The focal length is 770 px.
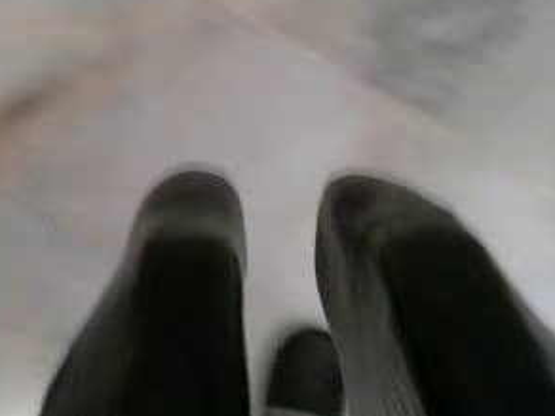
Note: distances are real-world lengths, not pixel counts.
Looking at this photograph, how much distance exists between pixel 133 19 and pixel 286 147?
175mm

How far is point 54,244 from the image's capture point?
0.64 metres

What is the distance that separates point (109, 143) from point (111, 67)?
68 millimetres

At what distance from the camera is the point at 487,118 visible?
65.2 centimetres

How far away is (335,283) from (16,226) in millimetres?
599

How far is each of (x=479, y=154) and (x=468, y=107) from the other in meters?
0.04

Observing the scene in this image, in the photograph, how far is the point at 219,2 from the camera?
0.66m

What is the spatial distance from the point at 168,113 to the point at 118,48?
2.91 inches

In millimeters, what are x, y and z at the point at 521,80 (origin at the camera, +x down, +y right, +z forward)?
(-105, 197, 654)

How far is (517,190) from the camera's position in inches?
25.53

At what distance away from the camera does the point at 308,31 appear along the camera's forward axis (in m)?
0.66

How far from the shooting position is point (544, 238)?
2.120 ft

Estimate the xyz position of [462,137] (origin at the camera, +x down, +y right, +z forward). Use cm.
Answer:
(-5.9, 14.9, 65.0)

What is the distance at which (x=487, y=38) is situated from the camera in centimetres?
65.7

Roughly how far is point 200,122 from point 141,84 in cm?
6.2

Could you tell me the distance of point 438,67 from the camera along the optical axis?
65.5 cm

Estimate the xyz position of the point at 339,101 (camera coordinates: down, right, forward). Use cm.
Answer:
(-9.0, 5.1, 65.1)

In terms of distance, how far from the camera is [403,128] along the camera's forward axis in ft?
2.13
